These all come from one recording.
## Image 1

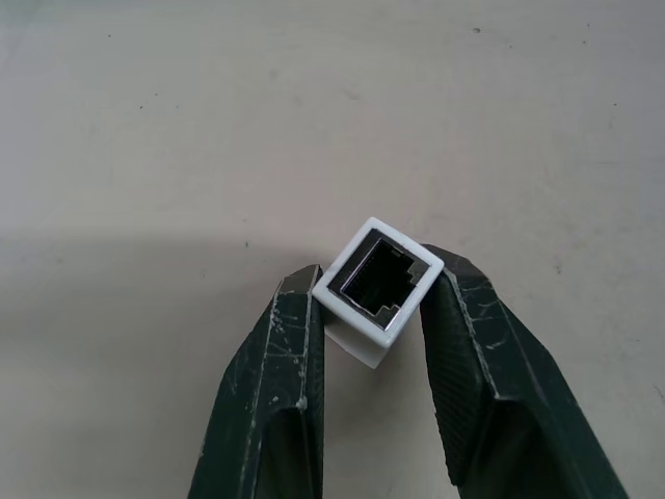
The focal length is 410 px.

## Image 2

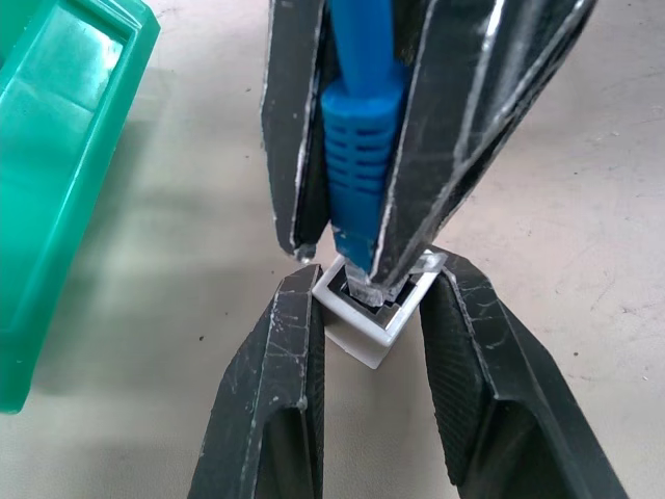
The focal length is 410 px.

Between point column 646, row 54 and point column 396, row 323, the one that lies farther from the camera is point column 646, row 54.
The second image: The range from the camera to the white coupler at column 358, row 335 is 83 millimeters.
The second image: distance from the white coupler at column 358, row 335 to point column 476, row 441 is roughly 29 millimeters
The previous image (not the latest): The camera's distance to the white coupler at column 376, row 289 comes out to 94 millimeters.
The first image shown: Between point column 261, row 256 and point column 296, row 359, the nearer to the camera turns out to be point column 296, row 359.
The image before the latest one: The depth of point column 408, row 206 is 118 millimeters.
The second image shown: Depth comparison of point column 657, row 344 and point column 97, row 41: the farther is point column 97, row 41.
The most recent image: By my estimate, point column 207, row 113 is 149 millimeters from the camera.
